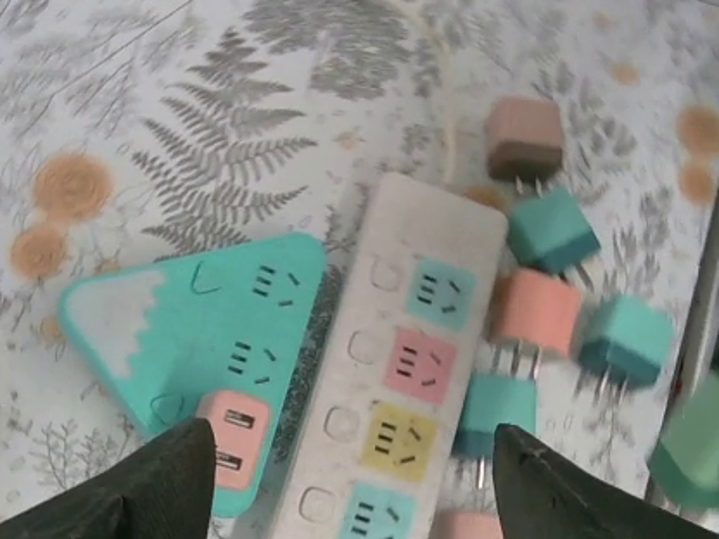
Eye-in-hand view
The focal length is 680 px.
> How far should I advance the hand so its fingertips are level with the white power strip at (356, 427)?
~11.0 centimeters
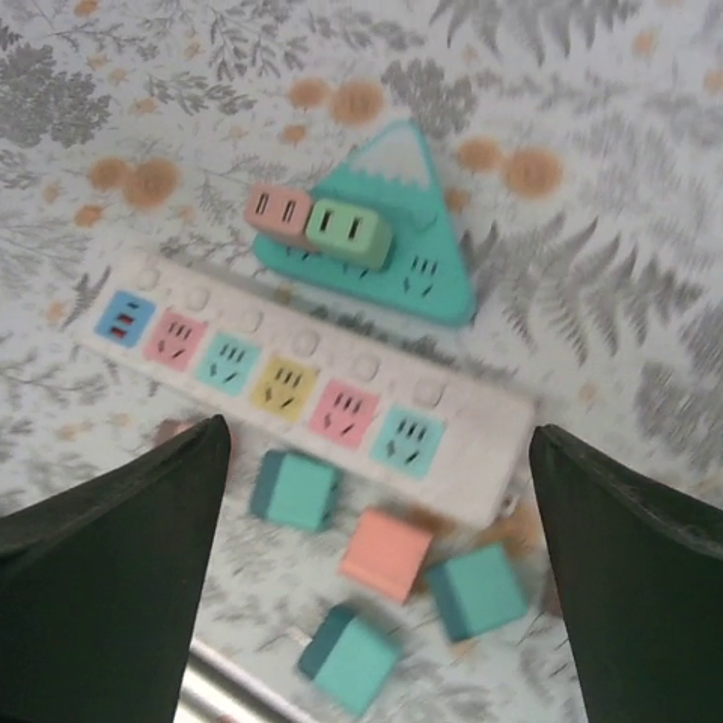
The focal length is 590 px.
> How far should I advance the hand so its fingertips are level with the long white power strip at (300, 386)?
~13.9 centimeters
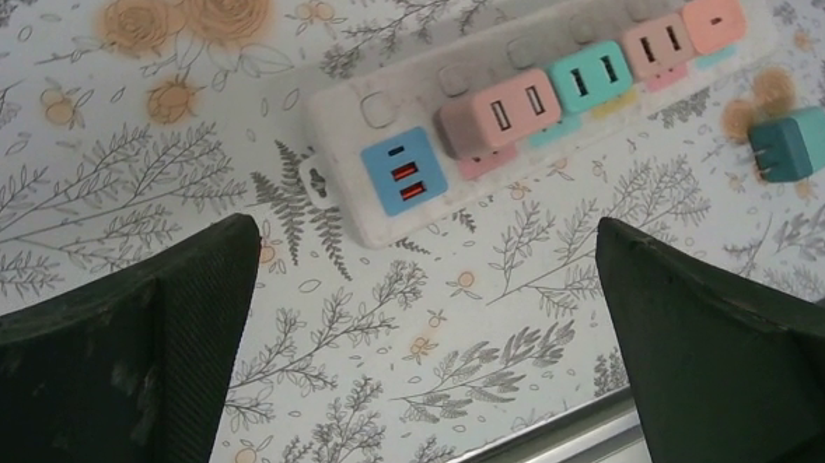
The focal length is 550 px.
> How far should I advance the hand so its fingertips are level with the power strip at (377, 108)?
~10.1 centimeters
